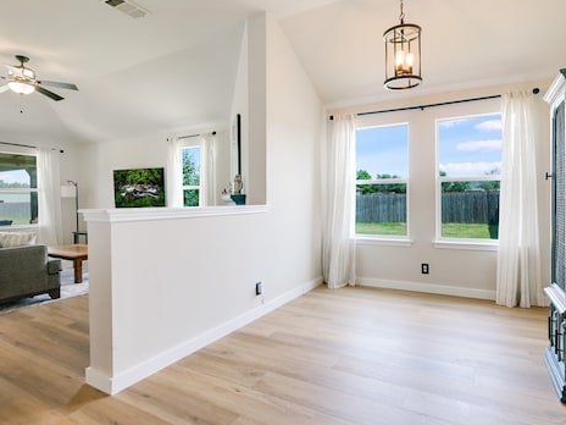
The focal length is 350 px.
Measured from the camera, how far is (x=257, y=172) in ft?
12.0

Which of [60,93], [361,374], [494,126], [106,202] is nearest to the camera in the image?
[361,374]

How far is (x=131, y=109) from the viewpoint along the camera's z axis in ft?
20.3

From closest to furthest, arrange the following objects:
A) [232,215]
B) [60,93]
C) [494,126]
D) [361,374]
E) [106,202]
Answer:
[361,374]
[232,215]
[494,126]
[60,93]
[106,202]

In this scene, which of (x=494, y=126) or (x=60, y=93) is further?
(x=60, y=93)

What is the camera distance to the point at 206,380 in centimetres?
231

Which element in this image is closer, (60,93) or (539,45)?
(539,45)

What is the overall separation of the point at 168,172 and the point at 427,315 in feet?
16.8

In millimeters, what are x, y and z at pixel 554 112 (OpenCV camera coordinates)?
(1907, -699, 2379)

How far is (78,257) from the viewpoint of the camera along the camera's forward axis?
4.86 meters

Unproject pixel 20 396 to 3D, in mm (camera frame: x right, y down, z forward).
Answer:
(-1543, 1075, 2172)

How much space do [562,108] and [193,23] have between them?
3.50 m

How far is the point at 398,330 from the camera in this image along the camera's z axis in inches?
122

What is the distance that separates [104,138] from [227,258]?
19.6 feet

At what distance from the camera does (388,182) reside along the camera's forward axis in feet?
14.9

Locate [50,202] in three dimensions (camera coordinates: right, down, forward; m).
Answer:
(-4.90, -0.23, 7.59)

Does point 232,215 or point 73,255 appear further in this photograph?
point 73,255

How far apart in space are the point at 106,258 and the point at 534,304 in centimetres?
408

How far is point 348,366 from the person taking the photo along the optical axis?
2.46m

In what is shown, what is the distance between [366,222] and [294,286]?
53.7 inches

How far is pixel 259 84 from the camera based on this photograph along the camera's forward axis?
361 cm

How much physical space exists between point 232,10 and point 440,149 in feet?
9.38

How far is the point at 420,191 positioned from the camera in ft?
14.1
